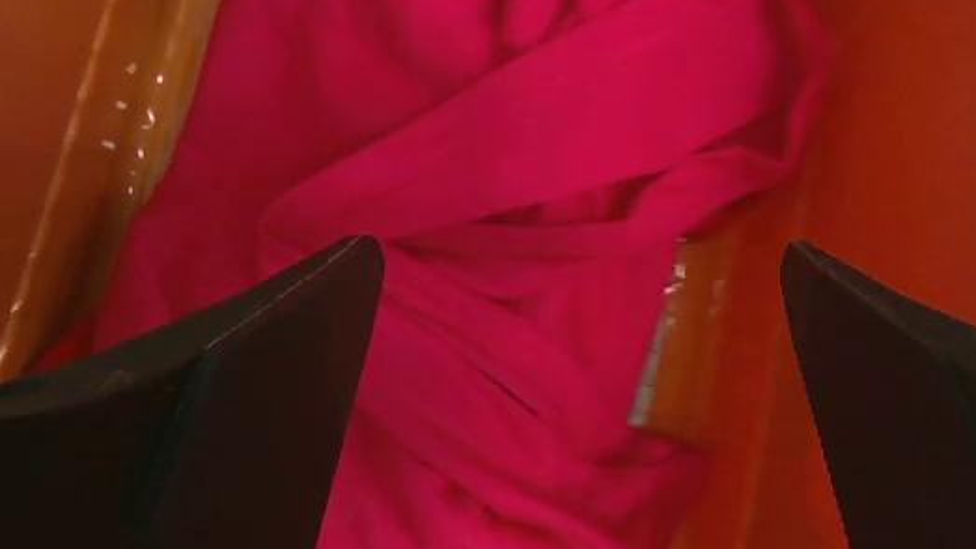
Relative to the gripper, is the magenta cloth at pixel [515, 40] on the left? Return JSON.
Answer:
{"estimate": true}
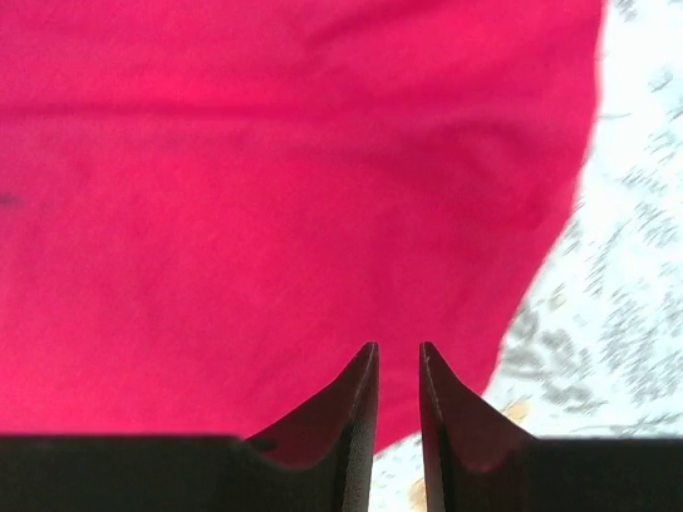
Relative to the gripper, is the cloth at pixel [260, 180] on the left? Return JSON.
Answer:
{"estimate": true}
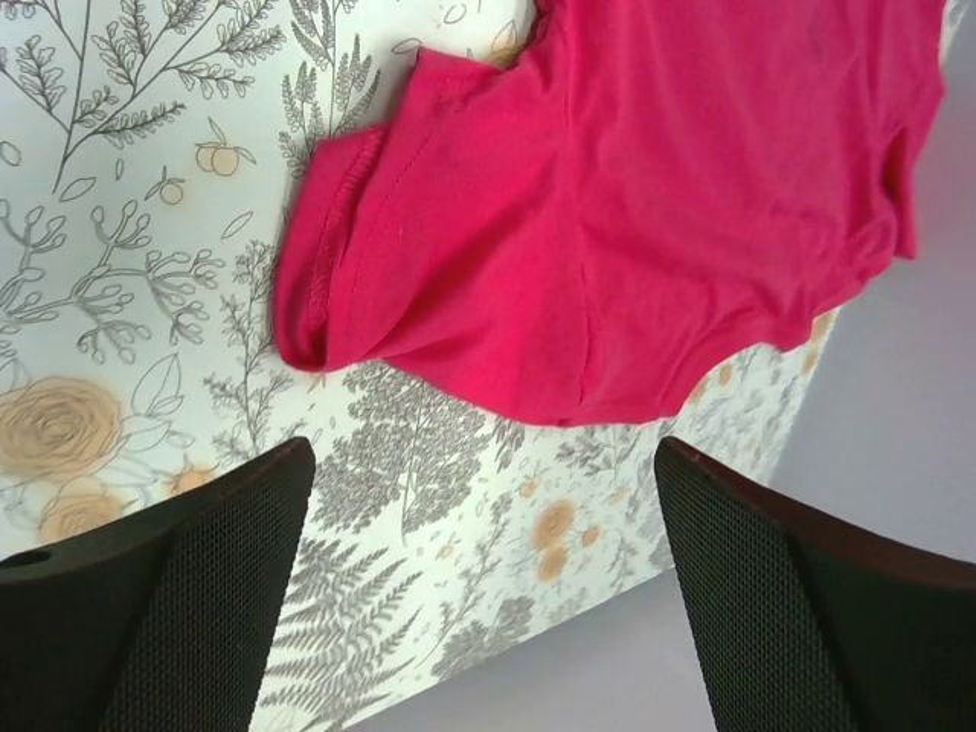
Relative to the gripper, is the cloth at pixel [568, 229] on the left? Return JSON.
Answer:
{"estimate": false}
